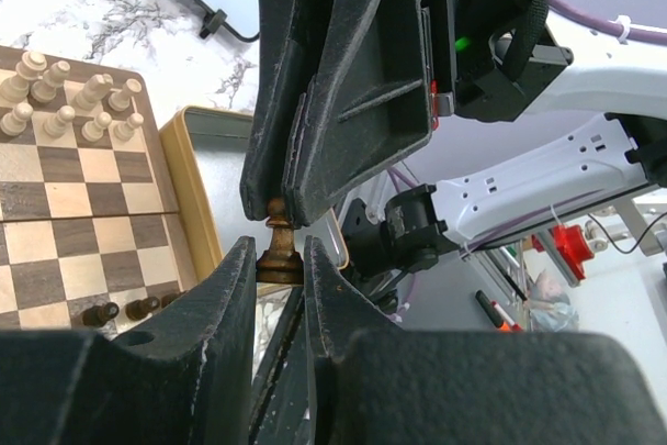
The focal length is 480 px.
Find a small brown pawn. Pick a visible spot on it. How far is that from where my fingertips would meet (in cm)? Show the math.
Where the fingertips would meet: at (280, 247), depth: about 14.9 cm
Small brown pawn: at (100, 313), depth: about 31.9 cm
Ahead = object depth - fingertip depth = 31.9 - 14.9 = 17.0 cm
Right of the fingertips: about -13.0 cm
Down from the fingertips: about 6.7 cm
Straight-line distance = sqrt(ahead^2 + right^2 + down^2) = sqrt(17.0^2 + (-13.0)^2 + 6.7^2) = 22.4 cm
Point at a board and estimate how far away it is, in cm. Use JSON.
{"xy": [3, 231], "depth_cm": 30.8}
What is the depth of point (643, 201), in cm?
80.4
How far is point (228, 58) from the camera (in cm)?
61.6
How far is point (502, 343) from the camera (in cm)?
3.3
